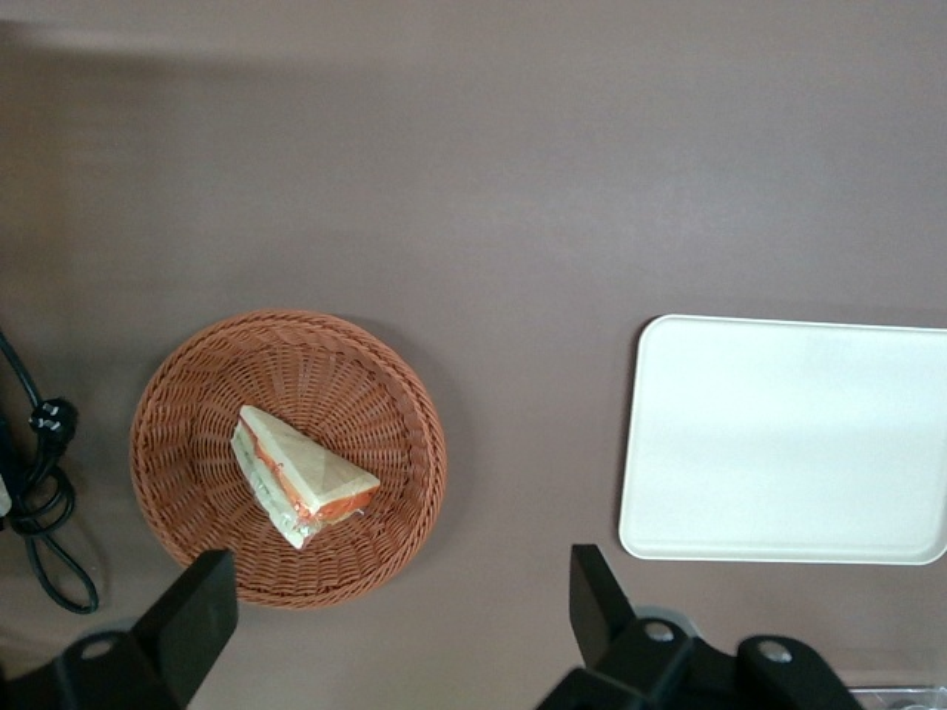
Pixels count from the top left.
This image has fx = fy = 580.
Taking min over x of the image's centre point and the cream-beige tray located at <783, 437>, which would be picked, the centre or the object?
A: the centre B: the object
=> A
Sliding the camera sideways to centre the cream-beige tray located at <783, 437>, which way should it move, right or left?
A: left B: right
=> B
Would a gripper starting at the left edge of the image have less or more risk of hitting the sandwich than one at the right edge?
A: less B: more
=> B
